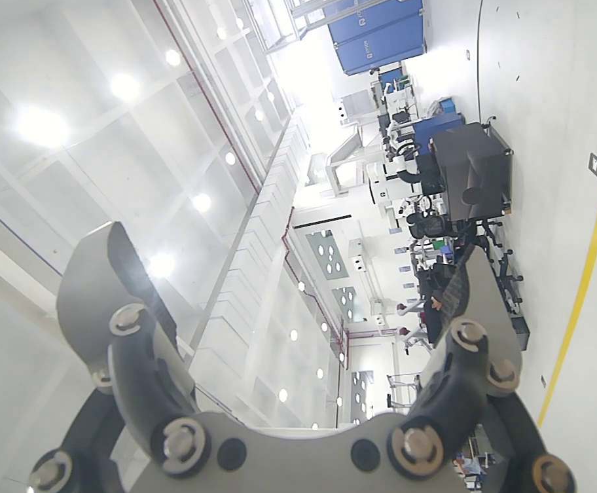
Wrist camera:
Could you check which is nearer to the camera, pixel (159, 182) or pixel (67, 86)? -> pixel (67, 86)
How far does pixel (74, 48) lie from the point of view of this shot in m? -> 3.68 m
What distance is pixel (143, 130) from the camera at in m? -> 4.42 m
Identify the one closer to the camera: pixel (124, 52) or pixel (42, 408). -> pixel (42, 408)
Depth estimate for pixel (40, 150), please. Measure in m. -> 3.04 m
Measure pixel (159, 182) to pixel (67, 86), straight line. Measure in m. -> 1.61 m
